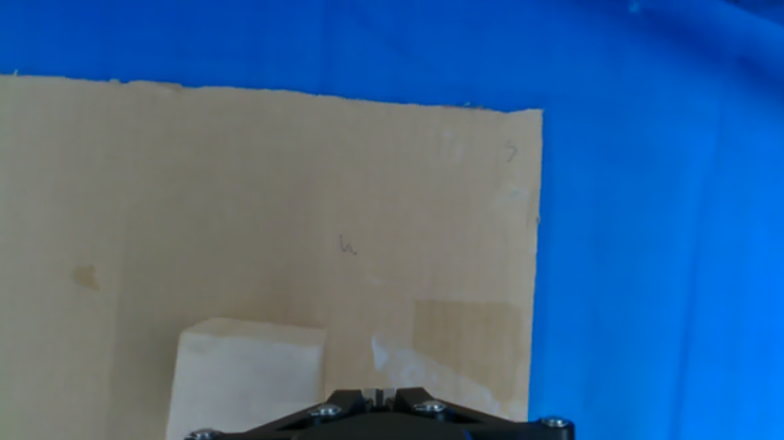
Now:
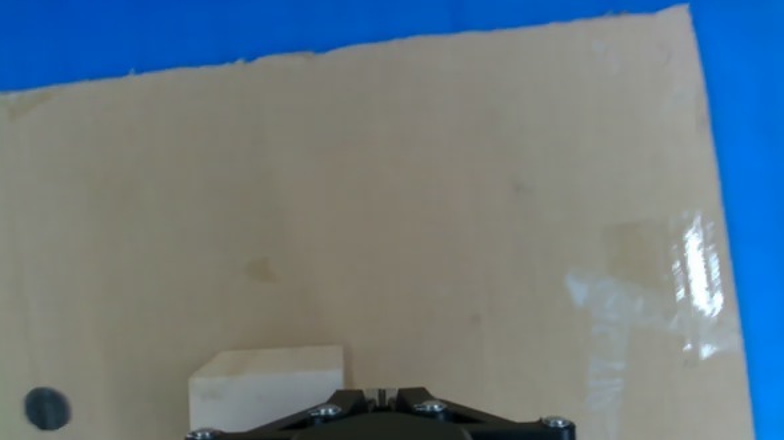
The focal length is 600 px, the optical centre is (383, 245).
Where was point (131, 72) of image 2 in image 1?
[14, 72]
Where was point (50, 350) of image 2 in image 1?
out of view
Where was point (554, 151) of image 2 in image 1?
[387, 220]
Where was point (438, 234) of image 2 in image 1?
[264, 273]
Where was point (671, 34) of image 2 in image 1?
[520, 134]
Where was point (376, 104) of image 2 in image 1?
[232, 144]
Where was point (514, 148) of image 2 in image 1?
[350, 210]
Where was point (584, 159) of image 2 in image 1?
[413, 233]
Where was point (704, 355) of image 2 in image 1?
hidden
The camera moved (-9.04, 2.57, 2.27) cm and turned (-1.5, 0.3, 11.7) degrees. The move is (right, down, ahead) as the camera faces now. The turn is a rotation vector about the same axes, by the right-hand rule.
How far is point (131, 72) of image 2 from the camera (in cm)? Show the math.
Match in image 1: (14, 72)
Lens distortion: small
Without the rotation = (14, 72) rotated by (1.5, -0.3, -11.7) degrees = (-22, 134)
Disparity in x = -22 - 131 = -153 px
Pixels from centre = -22 - 383 = -405 px
Depth = (focal length * move right - pixels from centre * move ahead) / disparity = (600 * (-9.04) - (-405) * 2.27) / (-153) = (-5424 - (-919.35)) / (-153) = -4504.65 / (-153) = 29.4 cm
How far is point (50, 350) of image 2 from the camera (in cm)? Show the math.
Match in image 1: out of view, so can't triangulate
Estimated depth: about 29.5 cm
